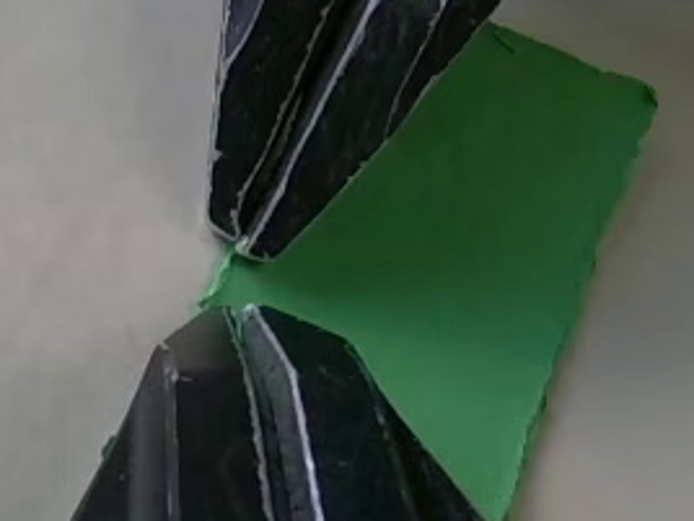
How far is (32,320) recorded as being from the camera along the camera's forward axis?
9.8 cm

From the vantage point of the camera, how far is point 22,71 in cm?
11.0

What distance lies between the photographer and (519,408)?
0.360ft

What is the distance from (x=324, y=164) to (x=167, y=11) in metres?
0.033

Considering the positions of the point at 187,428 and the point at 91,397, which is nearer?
the point at 187,428

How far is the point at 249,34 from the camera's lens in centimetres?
10.1

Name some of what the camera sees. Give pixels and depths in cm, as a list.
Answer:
- green paper [470,242]: 11.6 cm

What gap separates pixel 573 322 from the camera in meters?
0.116

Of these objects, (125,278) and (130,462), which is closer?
(130,462)

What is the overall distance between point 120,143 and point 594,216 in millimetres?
54

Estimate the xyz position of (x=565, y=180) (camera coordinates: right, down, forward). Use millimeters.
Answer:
(24, -9, 122)

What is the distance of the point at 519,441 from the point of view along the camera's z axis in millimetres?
108

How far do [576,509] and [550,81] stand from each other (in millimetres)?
50

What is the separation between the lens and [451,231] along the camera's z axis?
0.380ft

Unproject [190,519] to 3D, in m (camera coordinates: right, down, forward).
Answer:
(-0.010, 0.016, 0.064)

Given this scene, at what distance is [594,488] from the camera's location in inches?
4.29

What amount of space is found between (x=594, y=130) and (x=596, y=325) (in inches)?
0.93
